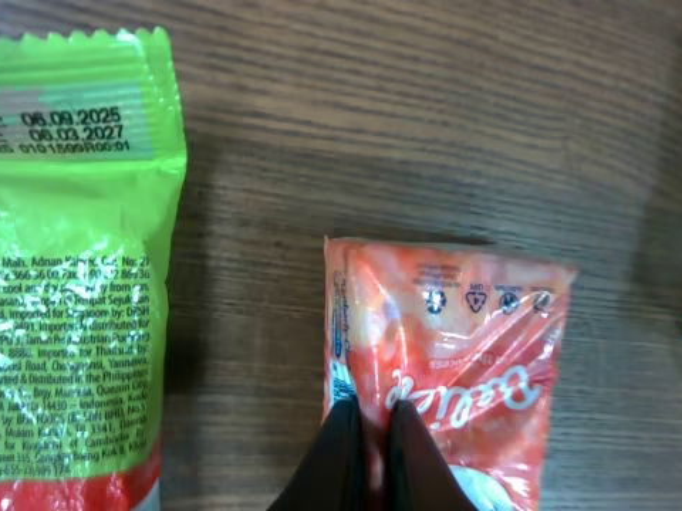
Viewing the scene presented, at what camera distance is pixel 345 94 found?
10.9 centimetres

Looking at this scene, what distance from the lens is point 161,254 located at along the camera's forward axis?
9.1 cm

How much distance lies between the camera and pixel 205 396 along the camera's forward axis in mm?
108

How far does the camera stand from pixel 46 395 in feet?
0.273

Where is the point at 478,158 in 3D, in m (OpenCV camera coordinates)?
(0.036, -0.026, 0.119)

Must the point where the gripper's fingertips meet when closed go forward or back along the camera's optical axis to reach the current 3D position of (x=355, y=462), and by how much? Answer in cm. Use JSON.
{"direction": "back", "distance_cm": 1.8}

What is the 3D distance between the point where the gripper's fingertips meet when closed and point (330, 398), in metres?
0.010

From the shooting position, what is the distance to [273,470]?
0.114 metres

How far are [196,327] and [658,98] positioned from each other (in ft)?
0.478

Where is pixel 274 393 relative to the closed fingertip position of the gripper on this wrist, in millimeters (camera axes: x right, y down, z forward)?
(-23, -1, 17)

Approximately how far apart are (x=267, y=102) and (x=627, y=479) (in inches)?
6.27

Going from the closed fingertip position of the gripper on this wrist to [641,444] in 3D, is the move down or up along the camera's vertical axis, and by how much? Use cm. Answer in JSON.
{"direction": "down", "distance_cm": 2.8}

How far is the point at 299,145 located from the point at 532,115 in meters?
0.064

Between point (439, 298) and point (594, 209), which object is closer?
point (439, 298)

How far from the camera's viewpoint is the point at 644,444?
14.4cm

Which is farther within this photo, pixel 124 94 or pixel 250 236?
pixel 250 236

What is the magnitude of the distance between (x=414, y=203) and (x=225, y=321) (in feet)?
0.176

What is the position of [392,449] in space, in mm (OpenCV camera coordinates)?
(9, 34, 79)

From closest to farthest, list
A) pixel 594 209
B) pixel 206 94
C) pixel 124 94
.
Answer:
pixel 124 94
pixel 206 94
pixel 594 209

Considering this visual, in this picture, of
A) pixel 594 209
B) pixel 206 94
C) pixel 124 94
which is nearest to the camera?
pixel 124 94

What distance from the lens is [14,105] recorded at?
0.074 metres

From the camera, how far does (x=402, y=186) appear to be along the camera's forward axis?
11.5 cm

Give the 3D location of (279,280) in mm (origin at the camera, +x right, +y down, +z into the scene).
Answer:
(-14, 6, 110)

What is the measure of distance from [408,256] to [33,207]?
67 millimetres

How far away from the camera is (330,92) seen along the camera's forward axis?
10.8 centimetres

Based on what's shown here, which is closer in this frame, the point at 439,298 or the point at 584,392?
the point at 439,298

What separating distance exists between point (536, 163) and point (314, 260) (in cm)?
6.7
